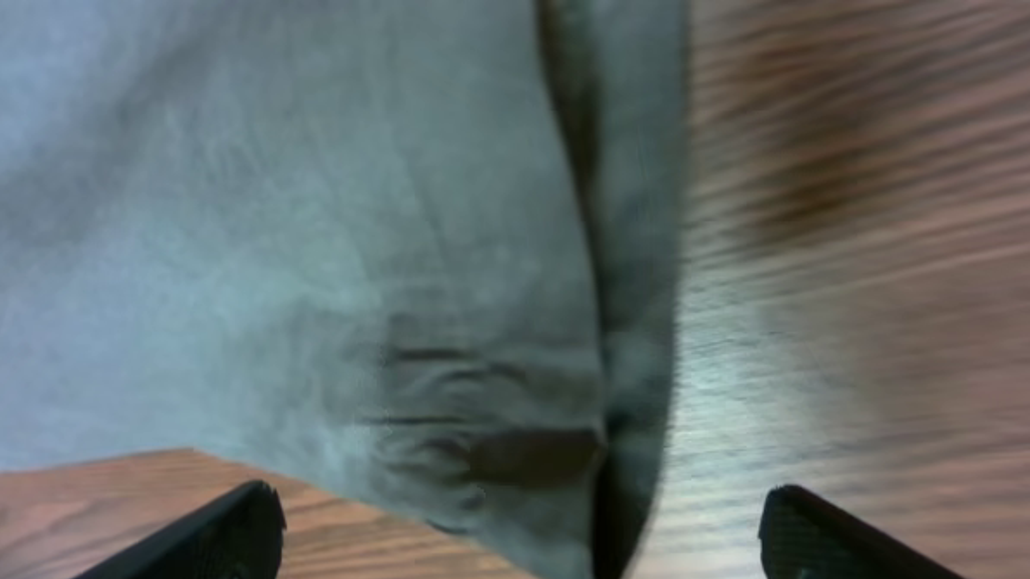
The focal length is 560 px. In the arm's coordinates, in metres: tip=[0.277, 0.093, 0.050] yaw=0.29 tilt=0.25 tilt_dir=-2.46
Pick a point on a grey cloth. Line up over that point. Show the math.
Grey cloth: pixel (327, 199)
Spot straight below the gripper: (573, 335)
Gap right in the image ≈ -0.066 m
Gap up in the image ≈ 0.031 m
Image right, in the arm's axes = (cos(yaw), sin(yaw)) = (cos(0.29), sin(0.29)) = (0.958, 0.286)
Image up, in the arm's axes = (-sin(yaw), cos(yaw)) = (-0.286, 0.958)
Move = gap right × image right + gap up × image up = -0.066 × (0.958, 0.286) + 0.031 × (-0.286, 0.958) = (-0.072, 0.011) m
Target = tip + move = (0.277, 0.093) + (-0.072, 0.011) = (0.205, 0.104) m
Length of the move = √((-0.072)² + 0.011²) = 0.073 m
Lined up before the move (within 0.02 m)? 0.073 ≥ 0.02, so no
